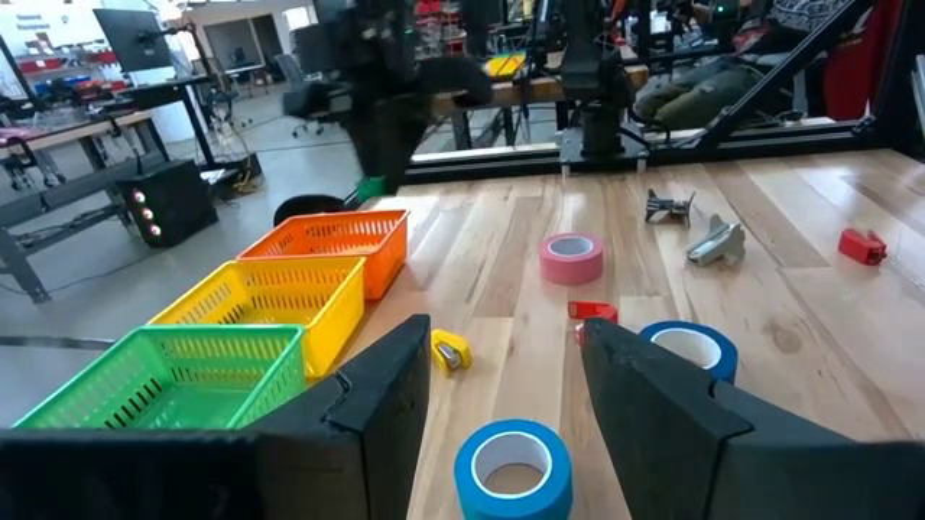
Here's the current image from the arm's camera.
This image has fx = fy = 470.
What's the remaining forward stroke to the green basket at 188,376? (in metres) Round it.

The green basket at 188,376: 0.22 metres.

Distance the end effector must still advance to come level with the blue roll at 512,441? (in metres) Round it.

Looks like 0.12 metres.

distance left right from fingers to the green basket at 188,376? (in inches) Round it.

My estimate is 9 inches to the left.

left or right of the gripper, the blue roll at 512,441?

right

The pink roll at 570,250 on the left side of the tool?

No.

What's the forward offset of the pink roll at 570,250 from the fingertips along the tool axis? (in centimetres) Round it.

It's 35 centimetres.

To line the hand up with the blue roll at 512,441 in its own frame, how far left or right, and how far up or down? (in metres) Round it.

Shift 0.02 metres to the right and 0.13 metres down.

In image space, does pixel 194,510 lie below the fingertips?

Yes.

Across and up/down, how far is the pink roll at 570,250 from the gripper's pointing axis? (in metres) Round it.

In the tool frame, pointing the fingers straight at the pink roll at 570,250 calls for a shift of 0.09 metres to the right and 0.09 metres down.

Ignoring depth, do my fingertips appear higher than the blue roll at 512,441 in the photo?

Yes.

